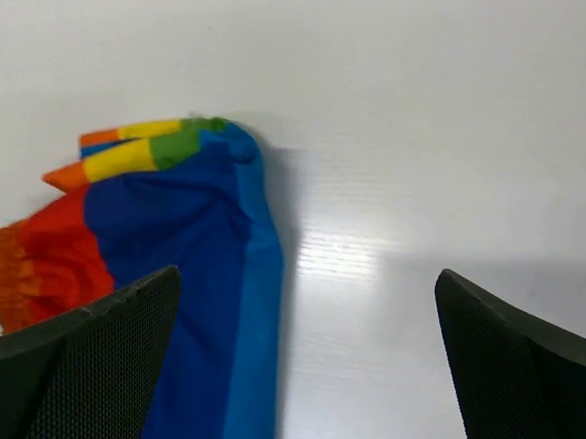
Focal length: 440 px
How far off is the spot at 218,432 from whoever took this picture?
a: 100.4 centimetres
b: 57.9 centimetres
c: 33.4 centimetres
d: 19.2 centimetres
c
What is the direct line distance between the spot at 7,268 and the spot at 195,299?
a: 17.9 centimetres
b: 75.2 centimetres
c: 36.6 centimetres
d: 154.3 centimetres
a
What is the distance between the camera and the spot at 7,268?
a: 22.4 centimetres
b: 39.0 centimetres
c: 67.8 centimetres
b
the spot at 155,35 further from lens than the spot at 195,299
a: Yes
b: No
a
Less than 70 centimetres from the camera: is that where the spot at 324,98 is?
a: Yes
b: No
a
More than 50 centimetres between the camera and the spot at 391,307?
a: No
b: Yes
a
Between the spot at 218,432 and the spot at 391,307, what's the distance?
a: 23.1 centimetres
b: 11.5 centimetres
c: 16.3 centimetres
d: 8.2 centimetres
c
